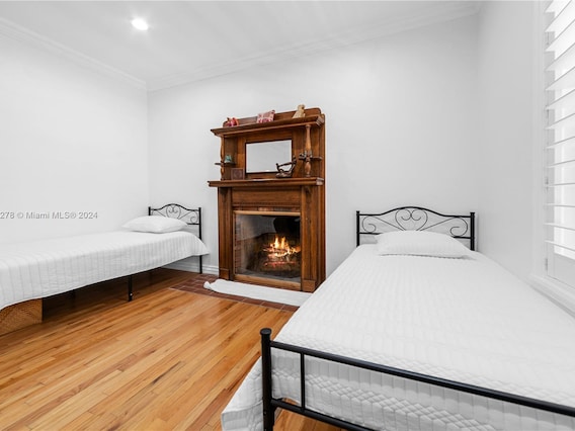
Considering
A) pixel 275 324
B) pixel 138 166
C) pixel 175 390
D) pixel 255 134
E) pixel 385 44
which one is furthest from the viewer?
pixel 138 166

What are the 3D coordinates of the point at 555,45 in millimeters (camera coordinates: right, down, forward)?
(1151, -732, 1160)

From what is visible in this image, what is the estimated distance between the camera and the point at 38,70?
9.79 feet

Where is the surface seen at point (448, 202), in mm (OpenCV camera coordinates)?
(1530, -119, 2572)

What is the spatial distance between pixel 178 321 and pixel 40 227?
2030 millimetres

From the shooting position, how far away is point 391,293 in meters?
1.28

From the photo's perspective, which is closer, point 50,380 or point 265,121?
point 50,380

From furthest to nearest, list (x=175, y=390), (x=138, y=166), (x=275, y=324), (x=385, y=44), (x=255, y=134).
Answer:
(x=138, y=166)
(x=255, y=134)
(x=385, y=44)
(x=275, y=324)
(x=175, y=390)

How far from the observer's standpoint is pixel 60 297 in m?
2.91

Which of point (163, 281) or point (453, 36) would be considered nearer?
point (453, 36)

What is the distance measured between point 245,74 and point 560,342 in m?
3.63

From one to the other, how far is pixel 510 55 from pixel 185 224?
357cm

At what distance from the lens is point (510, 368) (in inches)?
28.3

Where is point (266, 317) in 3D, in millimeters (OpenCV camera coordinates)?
(-178, 886, 2390)

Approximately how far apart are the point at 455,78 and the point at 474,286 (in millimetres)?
2091

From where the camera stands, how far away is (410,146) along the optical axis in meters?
2.68

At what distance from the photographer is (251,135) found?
3334 millimetres

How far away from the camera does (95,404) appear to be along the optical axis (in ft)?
4.56

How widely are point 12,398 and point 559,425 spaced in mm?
2261

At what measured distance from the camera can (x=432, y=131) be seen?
2.60m

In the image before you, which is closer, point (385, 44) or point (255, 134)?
point (385, 44)

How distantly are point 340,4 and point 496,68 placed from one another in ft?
4.60

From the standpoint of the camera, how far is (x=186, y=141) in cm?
384
